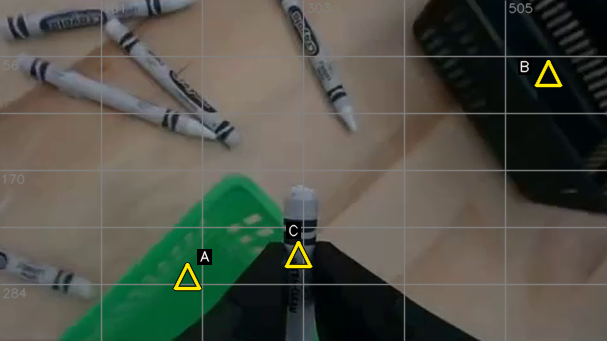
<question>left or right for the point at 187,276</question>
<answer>Left.</answer>
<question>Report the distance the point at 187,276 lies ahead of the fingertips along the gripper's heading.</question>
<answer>69mm.</answer>
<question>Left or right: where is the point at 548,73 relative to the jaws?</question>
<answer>Right.</answer>
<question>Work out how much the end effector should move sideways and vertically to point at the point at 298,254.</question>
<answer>2mm left, then 7mm up.</answer>
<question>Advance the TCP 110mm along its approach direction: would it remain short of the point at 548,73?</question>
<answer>Yes.</answer>
